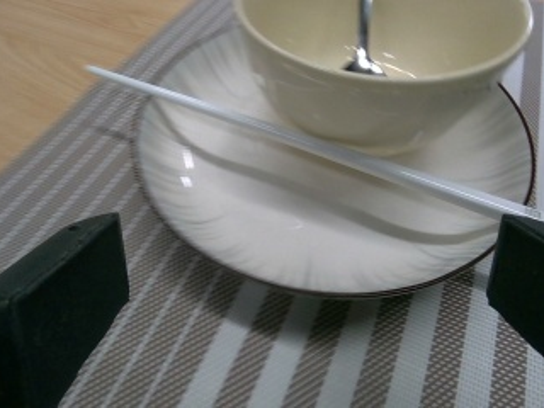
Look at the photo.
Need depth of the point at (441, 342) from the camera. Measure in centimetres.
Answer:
14.3
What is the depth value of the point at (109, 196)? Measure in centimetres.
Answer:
18.9
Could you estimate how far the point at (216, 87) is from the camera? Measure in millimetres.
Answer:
215
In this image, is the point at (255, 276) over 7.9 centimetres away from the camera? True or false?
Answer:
true
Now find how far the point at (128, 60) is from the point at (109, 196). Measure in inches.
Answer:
4.7
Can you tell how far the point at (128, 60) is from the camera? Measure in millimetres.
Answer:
258
